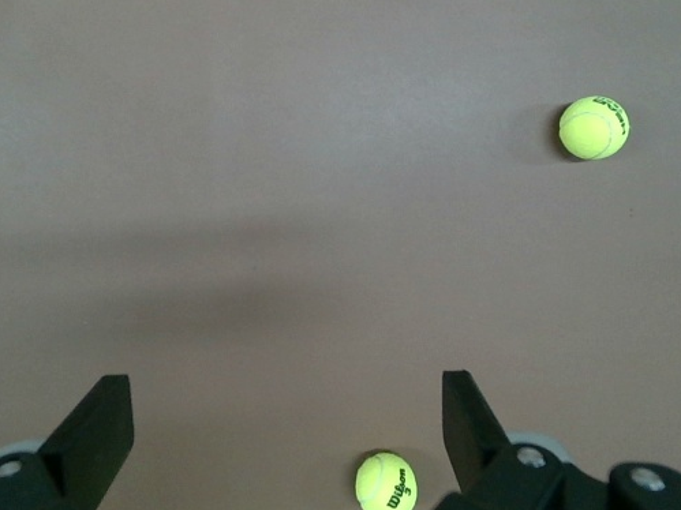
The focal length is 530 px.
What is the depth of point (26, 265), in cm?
60.3
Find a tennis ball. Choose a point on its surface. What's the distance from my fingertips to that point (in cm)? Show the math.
Where the fingertips would meet: at (287, 379), depth ~ 16.4 cm
Tennis ball: at (594, 124), depth ~ 53.3 cm
Forward = object depth - fingertip depth = 53.3 - 16.4 = 36.9 cm
Right of the fingertips ~ 28.7 cm
Down from the fingertips ~ -12.4 cm
Distance = sqrt(forward**2 + right**2 + down**2) = sqrt(36.9**2 + 28.7**2 + (-12.4)**2) = 48.4 cm
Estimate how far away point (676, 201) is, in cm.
59.3
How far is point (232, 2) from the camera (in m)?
0.580
